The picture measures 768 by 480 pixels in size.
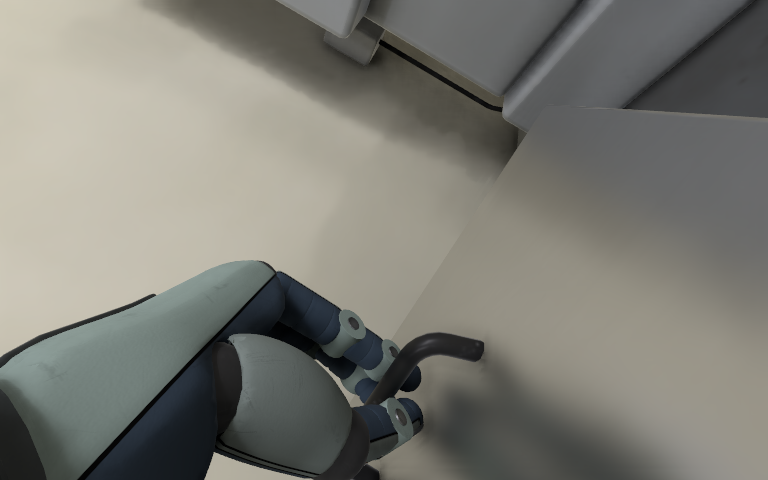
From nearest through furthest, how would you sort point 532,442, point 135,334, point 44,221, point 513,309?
point 135,334 < point 532,442 < point 513,309 < point 44,221

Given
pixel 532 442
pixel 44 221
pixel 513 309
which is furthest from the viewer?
pixel 44 221

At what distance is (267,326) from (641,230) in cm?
9.7

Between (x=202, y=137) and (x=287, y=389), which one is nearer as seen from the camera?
(x=287, y=389)

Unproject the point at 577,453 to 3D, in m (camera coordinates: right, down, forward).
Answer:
(0.040, 0.044, 0.074)

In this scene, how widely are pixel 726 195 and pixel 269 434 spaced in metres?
0.103

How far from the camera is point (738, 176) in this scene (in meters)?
0.069

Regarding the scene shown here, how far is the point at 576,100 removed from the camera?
0.421 metres

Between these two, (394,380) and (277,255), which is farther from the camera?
(277,255)

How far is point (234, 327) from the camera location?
0.272 feet

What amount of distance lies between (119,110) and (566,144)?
0.446 meters

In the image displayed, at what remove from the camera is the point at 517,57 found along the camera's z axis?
438 mm

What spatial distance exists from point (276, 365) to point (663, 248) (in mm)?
87

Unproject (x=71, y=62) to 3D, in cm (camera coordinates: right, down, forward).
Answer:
(-34.1, -19.4, 38.9)

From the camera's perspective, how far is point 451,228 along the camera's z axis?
0.496 metres

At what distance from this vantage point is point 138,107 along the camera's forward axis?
39.6 cm

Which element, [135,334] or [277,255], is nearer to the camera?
[135,334]

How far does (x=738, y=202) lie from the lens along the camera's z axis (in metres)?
0.067

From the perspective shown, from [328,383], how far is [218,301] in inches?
1.29

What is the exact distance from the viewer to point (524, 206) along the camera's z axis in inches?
5.67

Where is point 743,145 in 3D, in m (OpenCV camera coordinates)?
(0.072, -0.019, 0.071)

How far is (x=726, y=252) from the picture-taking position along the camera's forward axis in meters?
0.065
